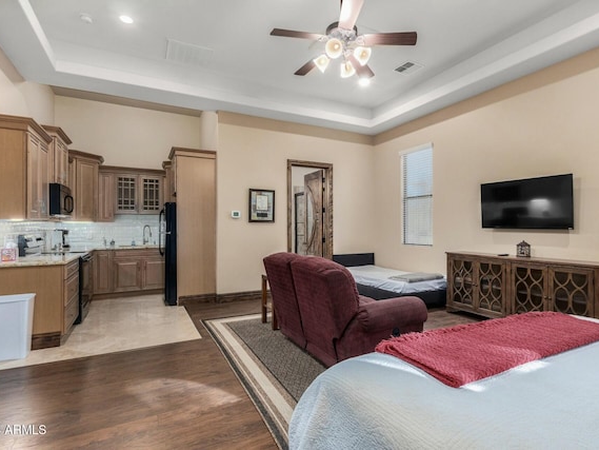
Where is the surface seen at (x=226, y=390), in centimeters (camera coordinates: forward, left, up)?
(255, 56, -128)

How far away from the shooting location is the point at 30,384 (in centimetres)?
269

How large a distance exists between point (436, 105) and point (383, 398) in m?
5.22

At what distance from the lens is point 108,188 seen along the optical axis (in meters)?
6.16

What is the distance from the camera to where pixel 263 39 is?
13.4ft

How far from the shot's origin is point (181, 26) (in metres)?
3.85

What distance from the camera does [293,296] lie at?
3.11 metres

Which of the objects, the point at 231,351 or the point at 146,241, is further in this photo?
the point at 146,241

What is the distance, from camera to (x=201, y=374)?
9.29ft

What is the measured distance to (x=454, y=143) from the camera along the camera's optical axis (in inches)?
201

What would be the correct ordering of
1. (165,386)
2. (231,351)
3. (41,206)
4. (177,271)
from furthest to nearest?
(177,271) → (41,206) → (231,351) → (165,386)

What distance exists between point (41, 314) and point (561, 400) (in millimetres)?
4272

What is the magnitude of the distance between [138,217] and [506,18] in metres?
6.69

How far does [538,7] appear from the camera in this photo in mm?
3401

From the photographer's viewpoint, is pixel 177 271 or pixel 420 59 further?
pixel 177 271

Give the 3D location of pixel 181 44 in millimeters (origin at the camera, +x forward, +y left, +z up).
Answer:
(4204, 1498, 2295)

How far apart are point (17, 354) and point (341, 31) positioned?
4382 mm

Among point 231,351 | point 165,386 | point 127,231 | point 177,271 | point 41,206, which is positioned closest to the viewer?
point 165,386

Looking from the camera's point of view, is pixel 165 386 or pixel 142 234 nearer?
pixel 165 386

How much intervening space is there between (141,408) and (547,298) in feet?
13.1

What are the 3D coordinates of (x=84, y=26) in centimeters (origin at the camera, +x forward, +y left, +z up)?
(385, 248, 229)

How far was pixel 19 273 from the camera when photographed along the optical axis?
3.37 meters

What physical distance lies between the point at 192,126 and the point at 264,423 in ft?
20.5
